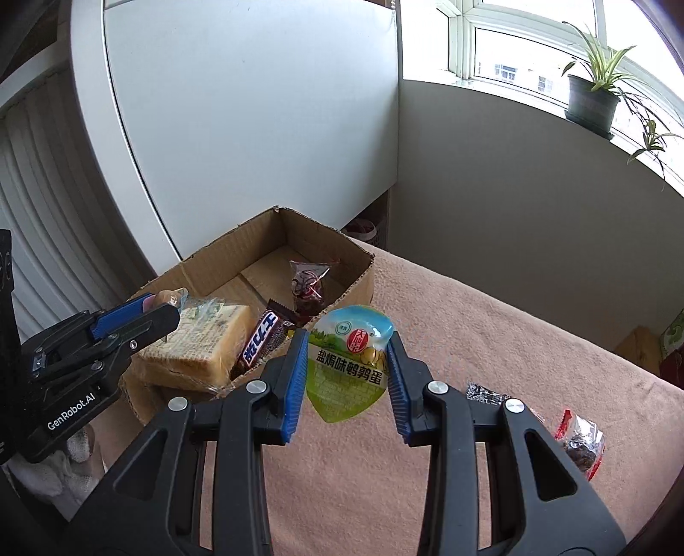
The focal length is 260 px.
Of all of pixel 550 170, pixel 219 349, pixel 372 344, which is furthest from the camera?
pixel 550 170

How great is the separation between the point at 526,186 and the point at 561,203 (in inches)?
4.13

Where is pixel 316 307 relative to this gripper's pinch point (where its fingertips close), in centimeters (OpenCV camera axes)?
(-2.7, 0.0, 12.3)

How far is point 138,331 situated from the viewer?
0.363 ft

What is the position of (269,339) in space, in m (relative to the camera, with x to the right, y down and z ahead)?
(-0.066, 0.063, 0.224)

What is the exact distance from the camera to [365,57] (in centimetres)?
41.1

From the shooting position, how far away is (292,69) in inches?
12.08

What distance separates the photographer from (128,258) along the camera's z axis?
1.062 ft

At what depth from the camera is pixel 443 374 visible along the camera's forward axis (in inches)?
8.58

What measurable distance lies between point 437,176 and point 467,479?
2.376ft

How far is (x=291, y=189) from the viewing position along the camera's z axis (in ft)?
1.392

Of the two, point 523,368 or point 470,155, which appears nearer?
point 523,368

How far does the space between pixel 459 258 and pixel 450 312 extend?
0.565m

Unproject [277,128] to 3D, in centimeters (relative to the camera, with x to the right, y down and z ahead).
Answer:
(-9.8, -21.0, 34.2)

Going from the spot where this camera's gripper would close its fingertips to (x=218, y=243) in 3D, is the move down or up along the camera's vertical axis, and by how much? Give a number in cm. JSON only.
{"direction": "up", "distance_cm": 6.7}

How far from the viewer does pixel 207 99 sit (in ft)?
0.768

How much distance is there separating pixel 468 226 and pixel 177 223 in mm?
697

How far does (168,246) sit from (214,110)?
177mm

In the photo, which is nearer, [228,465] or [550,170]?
[228,465]

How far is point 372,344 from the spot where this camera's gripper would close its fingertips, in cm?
3.4

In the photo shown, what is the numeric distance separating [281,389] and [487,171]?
2.224 ft

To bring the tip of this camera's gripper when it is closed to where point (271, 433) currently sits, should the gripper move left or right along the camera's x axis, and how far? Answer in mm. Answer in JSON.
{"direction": "left", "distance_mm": 21}

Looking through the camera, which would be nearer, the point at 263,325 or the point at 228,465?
the point at 228,465

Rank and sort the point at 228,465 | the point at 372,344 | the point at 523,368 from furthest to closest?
the point at 523,368 > the point at 372,344 > the point at 228,465

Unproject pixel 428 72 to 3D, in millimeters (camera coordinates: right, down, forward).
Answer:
(269, -621, 626)

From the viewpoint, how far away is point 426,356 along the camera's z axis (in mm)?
233

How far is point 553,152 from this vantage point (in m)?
0.415
